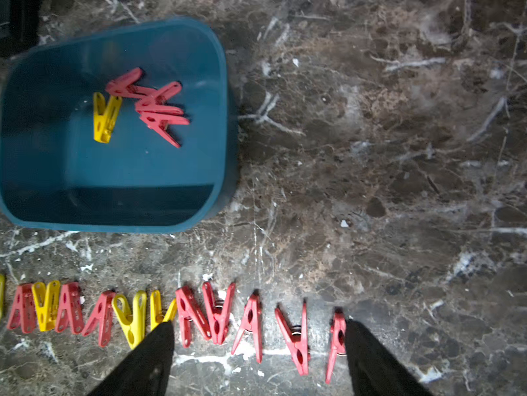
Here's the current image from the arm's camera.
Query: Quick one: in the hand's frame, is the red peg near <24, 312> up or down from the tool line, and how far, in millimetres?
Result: 148 mm down
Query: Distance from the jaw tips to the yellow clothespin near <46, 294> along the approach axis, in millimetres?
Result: About 130 mm
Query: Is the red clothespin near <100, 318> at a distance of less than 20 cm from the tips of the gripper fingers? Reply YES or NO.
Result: NO
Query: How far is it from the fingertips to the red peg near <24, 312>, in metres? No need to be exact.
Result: About 0.35 m
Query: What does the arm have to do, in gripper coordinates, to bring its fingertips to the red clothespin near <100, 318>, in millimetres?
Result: 177 mm to the left; 131 mm down; 105 mm forward
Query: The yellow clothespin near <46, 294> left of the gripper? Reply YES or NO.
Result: YES
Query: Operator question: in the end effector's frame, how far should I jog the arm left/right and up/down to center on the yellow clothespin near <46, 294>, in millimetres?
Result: 257 mm to the left; 124 mm down
